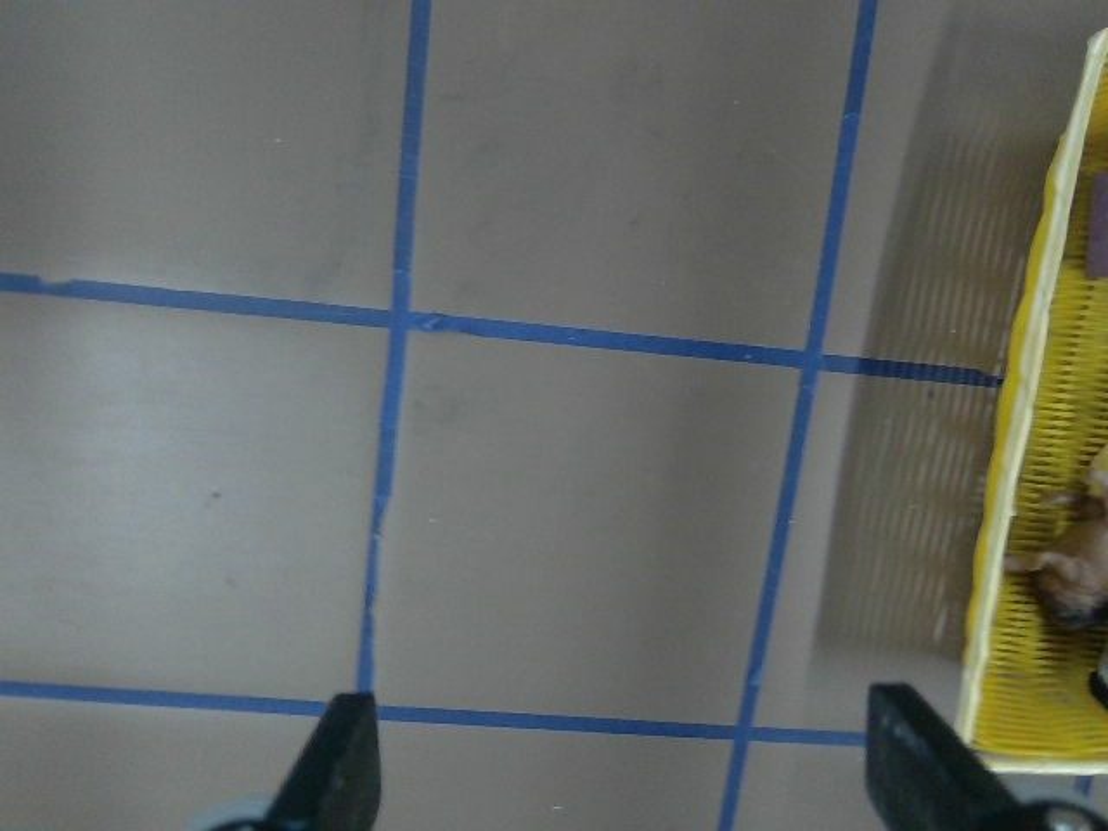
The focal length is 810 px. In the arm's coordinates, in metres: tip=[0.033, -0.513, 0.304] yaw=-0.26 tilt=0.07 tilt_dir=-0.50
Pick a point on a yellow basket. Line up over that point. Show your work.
Yellow basket: pixel (1029, 714)
Where the gripper would land: (541, 447)
Offset right in the picture ≈ 0.288 m
Offset up in the picture ≈ -0.166 m
Picture right, in the arm's axes = (cos(yaw), sin(yaw)) = (cos(-0.26), sin(-0.26)) = (0.966, -0.257)
Picture up, in the arm's axes = (-sin(yaw), cos(yaw)) = (0.257, 0.966)
Move = offset right * picture right + offset up * picture up = 0.288 * (0.966, -0.257) + (-0.166) * (0.257, 0.966) = (0.236, -0.234) m
Goal = tip + move = (0.033, -0.513) + (0.236, -0.234) = (0.269, -0.747) m
Distance to move = sqrt(0.236^2 + (-0.234)^2) = 0.332 m
Lined up before the move (within 0.02 m)? 0.332 >= 0.02, so no
